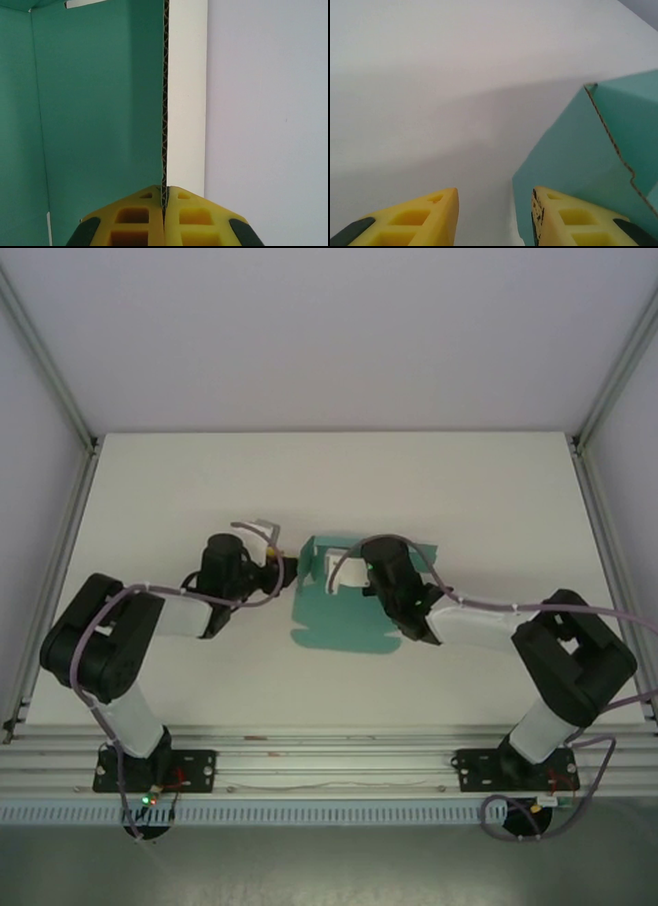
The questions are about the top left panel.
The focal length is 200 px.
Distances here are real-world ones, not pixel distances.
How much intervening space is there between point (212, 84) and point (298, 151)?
0.754 feet

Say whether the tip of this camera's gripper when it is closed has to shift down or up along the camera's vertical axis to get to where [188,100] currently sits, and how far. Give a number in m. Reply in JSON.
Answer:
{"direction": "up", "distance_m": 0.080}

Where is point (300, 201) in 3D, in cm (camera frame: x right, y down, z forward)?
(28.3, 16.5, 41.3)

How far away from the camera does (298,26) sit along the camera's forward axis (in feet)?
1.207

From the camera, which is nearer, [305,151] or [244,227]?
[244,227]

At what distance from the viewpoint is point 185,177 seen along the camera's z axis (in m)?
0.421

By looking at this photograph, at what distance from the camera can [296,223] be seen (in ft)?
1.406

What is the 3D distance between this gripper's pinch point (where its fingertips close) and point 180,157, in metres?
0.302

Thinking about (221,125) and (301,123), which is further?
(221,125)

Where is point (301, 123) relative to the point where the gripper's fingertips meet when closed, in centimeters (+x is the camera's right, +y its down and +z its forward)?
(26.4, -3.3, 29.1)

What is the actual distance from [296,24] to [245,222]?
1.425ft

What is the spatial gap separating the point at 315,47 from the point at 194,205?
1.380 ft

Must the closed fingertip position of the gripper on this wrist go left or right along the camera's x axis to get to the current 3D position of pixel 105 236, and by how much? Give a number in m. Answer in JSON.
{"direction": "left", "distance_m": 0.018}

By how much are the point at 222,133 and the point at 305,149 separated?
0.170 m

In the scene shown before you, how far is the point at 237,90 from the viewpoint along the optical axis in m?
0.447

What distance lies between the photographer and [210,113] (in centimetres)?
49.7

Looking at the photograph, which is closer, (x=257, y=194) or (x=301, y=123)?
(x=301, y=123)

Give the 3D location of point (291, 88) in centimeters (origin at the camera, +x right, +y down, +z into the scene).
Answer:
(24.6, -6.6, 38.4)

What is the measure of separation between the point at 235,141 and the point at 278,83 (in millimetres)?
157

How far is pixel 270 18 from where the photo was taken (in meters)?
0.392

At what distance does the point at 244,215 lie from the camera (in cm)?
49.5

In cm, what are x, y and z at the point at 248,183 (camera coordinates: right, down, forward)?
(19.8, 14.3, 47.0)

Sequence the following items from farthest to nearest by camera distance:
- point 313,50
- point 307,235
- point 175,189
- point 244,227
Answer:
point 307,235, point 313,50, point 175,189, point 244,227

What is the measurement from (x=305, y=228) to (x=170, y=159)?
341 millimetres

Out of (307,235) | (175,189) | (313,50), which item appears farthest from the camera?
(307,235)

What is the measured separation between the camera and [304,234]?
428 millimetres

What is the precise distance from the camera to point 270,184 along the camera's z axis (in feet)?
1.445
